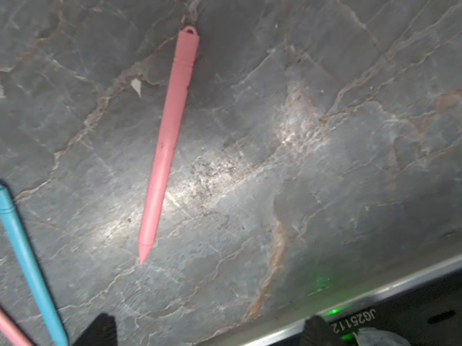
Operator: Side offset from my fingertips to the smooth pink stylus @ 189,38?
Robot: 1.3 cm left
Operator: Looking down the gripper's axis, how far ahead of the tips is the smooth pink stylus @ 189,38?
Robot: 7.2 cm
